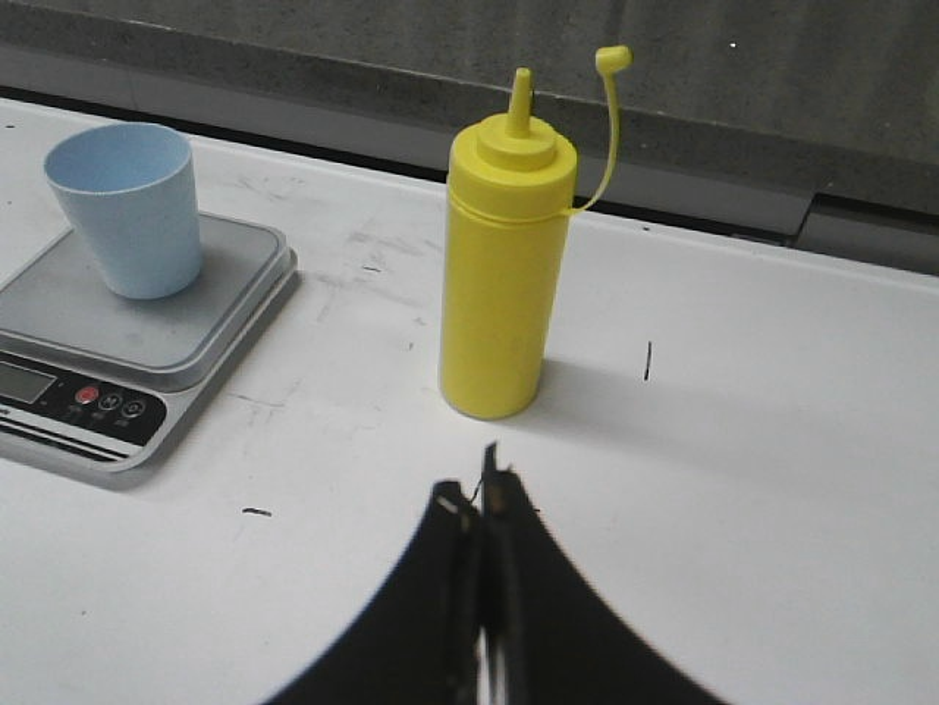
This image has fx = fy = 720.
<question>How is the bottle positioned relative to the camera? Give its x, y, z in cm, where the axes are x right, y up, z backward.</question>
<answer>(2.2, 7.6, -32.9)</answer>
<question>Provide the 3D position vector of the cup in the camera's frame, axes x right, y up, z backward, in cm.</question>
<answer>(-20.8, 9.3, -42.7)</answer>
